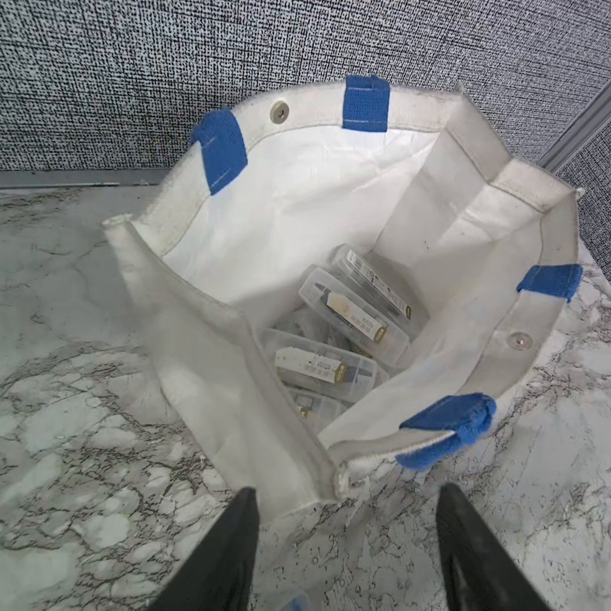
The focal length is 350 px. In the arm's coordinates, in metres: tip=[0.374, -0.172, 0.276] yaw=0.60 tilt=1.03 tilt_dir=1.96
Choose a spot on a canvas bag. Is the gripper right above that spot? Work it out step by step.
Canvas bag: at (381, 168)
Going straight down, the gripper lands at: (242, 515)
Error right in the image ≈ 0.072 m
Error up in the image ≈ 0.257 m
Image right, in the arm's axes = (cos(yaw), sin(yaw)) = (cos(0.60), sin(0.60)) = (0.825, 0.565)
Image up, in the arm's axes = (-sin(yaw), cos(yaw)) = (-0.565, 0.825)
Move = error right × image right + error up × image up = 0.072 × (0.825, 0.565) + 0.257 × (-0.565, 0.825) = (-0.086, 0.253) m
Goal = tip + move = (0.374, -0.172) + (-0.086, 0.253) = (0.288, 0.081) m
Distance to move = √((-0.086)² + 0.253²) = 0.267 m
Lined up (within 0.02 m)? 0.267 ≥ 0.02, so no
